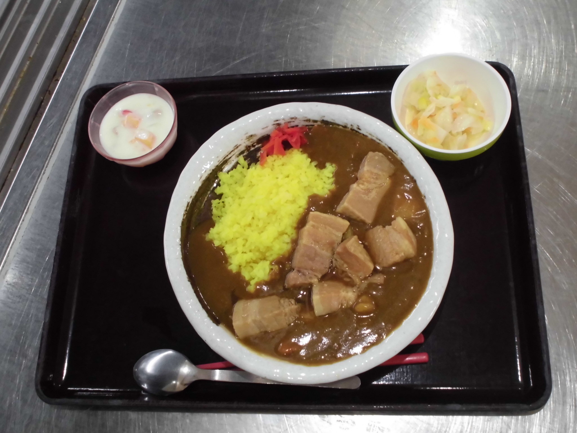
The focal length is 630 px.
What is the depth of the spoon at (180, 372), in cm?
52.1
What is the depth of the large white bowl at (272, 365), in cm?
53.8
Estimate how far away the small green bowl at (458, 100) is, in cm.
56.7
